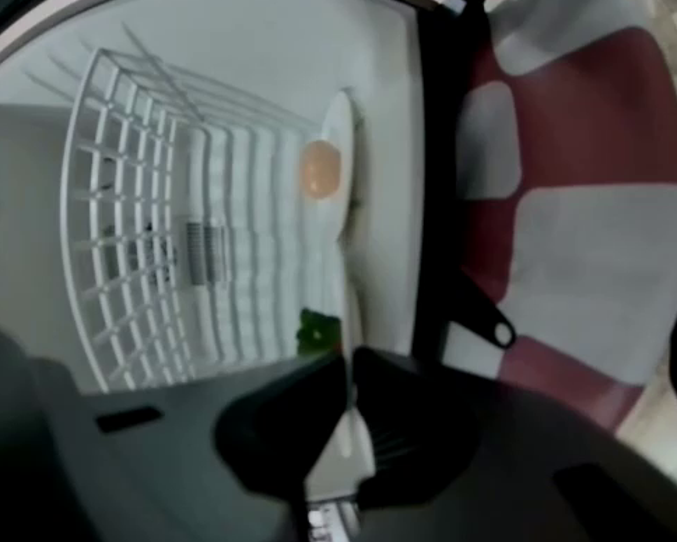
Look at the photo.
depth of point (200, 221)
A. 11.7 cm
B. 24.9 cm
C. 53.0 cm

B

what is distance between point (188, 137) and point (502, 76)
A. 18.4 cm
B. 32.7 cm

B

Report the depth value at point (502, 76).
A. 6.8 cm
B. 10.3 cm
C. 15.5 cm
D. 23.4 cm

A

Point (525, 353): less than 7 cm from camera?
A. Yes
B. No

B

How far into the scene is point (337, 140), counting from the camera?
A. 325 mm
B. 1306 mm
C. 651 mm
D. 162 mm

D

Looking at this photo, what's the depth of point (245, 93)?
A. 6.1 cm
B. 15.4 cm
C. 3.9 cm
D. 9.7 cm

B

